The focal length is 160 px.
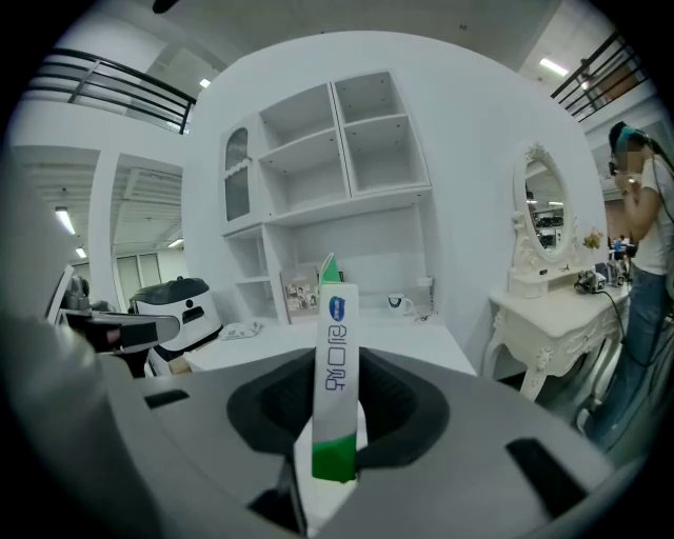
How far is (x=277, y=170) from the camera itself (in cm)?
76.9

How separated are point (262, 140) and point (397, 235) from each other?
0.868 metres

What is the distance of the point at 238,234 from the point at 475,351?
4.924ft

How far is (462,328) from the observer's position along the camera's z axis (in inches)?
28.85

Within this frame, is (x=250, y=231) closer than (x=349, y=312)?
No

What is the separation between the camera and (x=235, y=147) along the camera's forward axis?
656 millimetres

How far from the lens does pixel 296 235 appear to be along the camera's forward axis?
2.992 feet

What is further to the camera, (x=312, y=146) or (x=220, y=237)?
(x=220, y=237)

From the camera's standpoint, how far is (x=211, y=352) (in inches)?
20.66

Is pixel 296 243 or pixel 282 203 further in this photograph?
pixel 296 243

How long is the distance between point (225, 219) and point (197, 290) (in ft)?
1.963

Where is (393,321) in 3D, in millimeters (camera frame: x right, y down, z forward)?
(228, 231, 646)

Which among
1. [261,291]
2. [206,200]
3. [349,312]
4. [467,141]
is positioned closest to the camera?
[349,312]

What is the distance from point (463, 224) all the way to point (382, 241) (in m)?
0.425

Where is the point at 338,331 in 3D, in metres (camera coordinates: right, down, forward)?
(-0.001, 0.038, 0.091)

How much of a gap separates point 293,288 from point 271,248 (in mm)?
219

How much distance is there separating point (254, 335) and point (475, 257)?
45.58 inches

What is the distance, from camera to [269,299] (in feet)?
3.335

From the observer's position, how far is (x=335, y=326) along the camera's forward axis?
3.62 inches

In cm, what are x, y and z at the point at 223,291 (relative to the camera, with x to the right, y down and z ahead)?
(-99.7, 19.9, 117.7)

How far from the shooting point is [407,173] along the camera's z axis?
70.1cm

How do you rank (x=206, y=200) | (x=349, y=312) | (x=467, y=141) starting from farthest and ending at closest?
(x=206, y=200) → (x=467, y=141) → (x=349, y=312)

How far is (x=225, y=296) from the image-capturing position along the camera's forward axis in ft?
3.857
